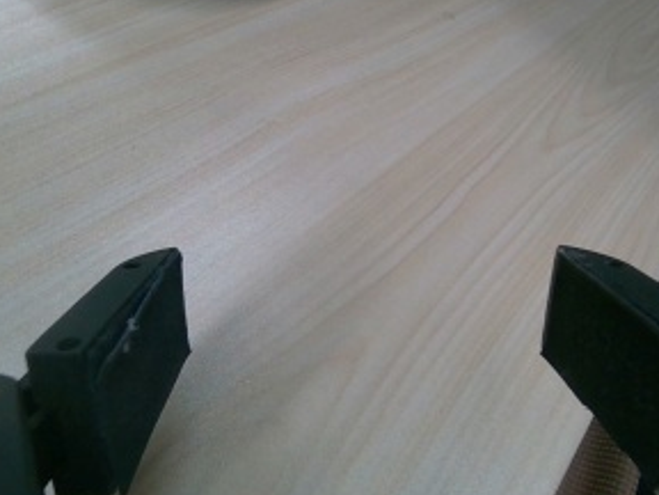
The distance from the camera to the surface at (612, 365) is 3.1 inches.
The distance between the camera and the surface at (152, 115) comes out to 6.3 inches.
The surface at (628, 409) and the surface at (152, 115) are 5.8 inches apart.
